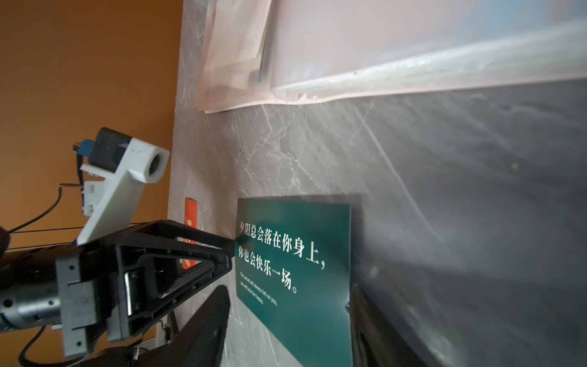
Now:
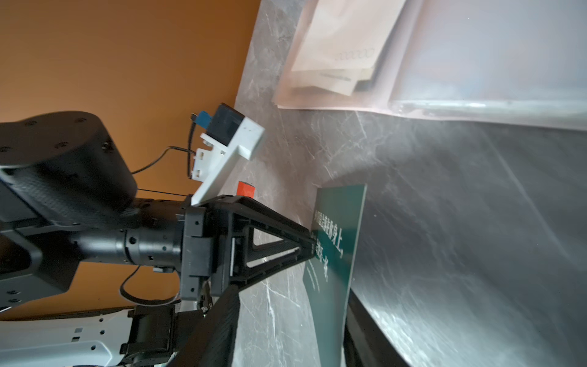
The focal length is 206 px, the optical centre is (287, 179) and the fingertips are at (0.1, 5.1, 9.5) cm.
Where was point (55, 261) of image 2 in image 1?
out of view
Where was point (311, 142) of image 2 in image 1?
[233, 145]
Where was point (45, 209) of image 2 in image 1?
out of view
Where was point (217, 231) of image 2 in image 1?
[107, 270]
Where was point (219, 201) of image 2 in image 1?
[117, 233]
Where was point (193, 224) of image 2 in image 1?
[67, 269]
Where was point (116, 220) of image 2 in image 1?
out of view
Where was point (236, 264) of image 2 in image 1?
[137, 300]
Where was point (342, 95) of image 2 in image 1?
[242, 90]
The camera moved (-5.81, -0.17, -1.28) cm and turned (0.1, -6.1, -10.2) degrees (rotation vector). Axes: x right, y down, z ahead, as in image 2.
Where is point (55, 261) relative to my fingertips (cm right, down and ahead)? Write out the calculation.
In image 1: out of view, so can't triangulate
Depth ≈ 15.9 cm
Right of the camera ≈ -18.0 cm
Down from the camera ≈ 5.9 cm
From the fingertips = (right, down, depth) - fingertips = (-18.0, 5.9, 15.9) - (0.1, 5.1, 9.5) = (-18.1, 0.8, 6.4) cm
Between the fingers? no
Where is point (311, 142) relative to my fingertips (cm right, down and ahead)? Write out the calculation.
In image 1: (233, 145)
Lens distortion: small
Without the rotation = (233, 145) rotated by (-0.1, 6.1, 10.2) degrees = (262, 139)
Shift in x = 262 - 311 = -49 px
Pixels from centre = 262 - 287 = -25 px
Depth = (focal length · move right - pixels from centre · move ahead) / shift = (206 · (-5.81) - (-25) · (-1.28)) / (-49) = (-1196.86 - 32) / (-49) = -1228.86 / (-49) = 25.1 cm
Right of the camera ≈ 3.0 cm
Down from the camera ≈ -4.2 cm
From the fingertips = (right, down, depth) - fingertips = (3.0, -4.2, 25.1) - (0.1, 5.1, 9.5) = (2.9, -9.3, 15.6) cm
Between the fingers? no
